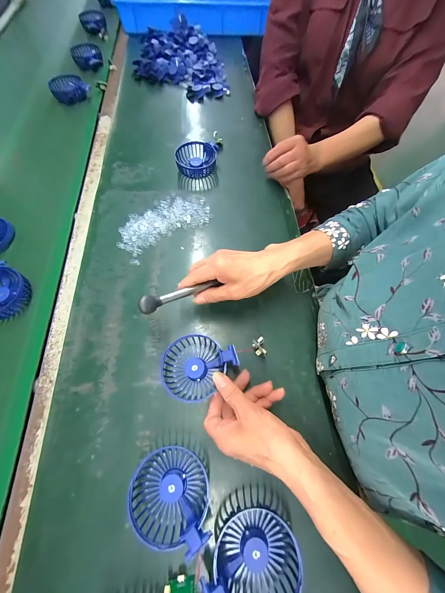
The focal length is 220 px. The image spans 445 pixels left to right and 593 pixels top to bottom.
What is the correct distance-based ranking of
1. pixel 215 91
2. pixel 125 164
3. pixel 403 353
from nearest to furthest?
1. pixel 403 353
2. pixel 125 164
3. pixel 215 91

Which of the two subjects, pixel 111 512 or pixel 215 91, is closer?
pixel 111 512

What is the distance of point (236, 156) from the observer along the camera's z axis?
0.487 metres

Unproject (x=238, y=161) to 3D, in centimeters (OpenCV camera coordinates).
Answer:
(3.5, -30.5, 49.2)

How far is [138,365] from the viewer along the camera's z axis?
0.328 metres

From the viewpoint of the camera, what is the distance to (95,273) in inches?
15.26

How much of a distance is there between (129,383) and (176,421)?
8.5cm

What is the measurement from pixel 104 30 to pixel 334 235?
1077 mm

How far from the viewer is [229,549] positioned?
25.0 centimetres

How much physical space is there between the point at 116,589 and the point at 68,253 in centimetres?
46.8

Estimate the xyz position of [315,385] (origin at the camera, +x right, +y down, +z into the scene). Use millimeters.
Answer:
(137, 131, 324)

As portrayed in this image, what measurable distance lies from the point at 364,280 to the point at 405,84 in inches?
18.90

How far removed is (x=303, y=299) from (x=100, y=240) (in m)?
0.389

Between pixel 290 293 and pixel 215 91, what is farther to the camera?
pixel 215 91

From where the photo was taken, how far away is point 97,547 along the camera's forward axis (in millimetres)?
257

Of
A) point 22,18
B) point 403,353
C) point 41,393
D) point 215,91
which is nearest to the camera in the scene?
point 403,353

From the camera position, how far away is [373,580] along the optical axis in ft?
0.599

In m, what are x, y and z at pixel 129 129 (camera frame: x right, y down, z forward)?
(-0.229, -0.414, 0.542)

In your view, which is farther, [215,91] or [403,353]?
[215,91]

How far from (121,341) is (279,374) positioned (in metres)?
0.248

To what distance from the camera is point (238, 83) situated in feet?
2.169

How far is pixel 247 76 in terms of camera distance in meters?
0.688

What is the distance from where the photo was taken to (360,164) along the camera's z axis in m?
0.644
